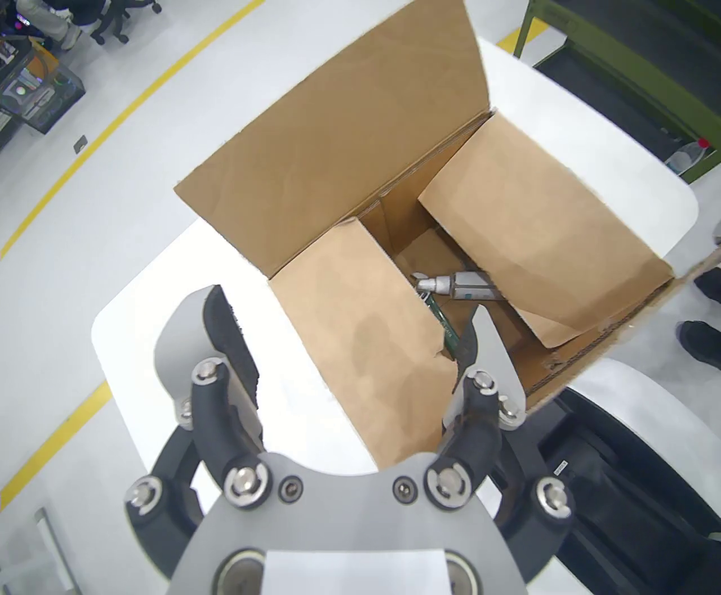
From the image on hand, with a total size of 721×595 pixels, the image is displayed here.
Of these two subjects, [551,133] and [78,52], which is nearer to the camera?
[551,133]

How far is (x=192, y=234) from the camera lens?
52.2cm

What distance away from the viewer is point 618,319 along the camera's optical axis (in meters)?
0.231

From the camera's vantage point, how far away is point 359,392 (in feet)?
0.837

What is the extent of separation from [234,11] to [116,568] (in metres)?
3.112

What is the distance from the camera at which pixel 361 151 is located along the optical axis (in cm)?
25.2

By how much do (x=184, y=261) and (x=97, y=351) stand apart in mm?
272

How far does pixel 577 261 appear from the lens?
0.821 feet

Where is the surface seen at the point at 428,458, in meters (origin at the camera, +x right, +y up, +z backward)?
(0.019, -0.038, -0.064)

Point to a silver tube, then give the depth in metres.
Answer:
[469, 287], 0.351 metres

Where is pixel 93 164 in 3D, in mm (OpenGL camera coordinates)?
(-1582, 833, -1542)

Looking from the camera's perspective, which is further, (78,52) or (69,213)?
(78,52)

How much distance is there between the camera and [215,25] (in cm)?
159.8

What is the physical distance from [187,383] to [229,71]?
2.054 meters

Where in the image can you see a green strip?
[439, 319]

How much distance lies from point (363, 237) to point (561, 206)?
199mm

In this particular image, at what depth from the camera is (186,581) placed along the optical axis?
0.044m

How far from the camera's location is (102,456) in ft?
3.770

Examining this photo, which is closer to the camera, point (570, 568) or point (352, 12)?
point (570, 568)
